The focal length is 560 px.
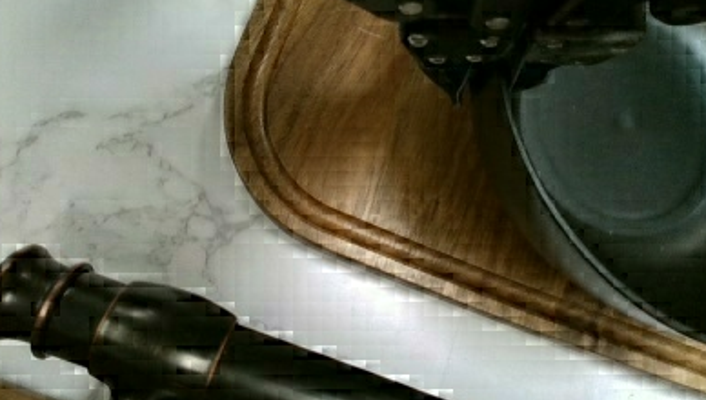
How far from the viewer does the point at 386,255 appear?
21.2cm

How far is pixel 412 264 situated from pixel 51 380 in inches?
5.42

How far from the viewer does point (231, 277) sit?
0.719 ft

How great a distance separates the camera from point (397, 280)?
0.222 m

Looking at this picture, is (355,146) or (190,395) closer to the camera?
(190,395)

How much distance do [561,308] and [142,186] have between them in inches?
6.65

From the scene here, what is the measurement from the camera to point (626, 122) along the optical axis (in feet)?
0.724

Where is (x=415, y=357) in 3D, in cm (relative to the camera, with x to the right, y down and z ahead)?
(2.5, 6.2, 22.1)

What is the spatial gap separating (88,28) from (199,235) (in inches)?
3.73

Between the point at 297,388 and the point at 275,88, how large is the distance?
120mm

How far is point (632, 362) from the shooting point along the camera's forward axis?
0.216m

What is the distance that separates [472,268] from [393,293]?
0.106 ft

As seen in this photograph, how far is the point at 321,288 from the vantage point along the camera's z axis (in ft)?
0.726

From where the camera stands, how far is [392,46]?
0.223 metres

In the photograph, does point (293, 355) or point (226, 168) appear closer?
point (293, 355)

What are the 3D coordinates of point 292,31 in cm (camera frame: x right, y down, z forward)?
(-2.4, -6.5, 21.9)

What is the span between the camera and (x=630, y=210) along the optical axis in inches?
8.56

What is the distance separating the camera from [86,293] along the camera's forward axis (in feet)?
0.438

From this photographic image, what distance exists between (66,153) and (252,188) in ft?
0.247

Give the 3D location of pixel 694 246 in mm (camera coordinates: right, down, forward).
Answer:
(129, 17, 209)
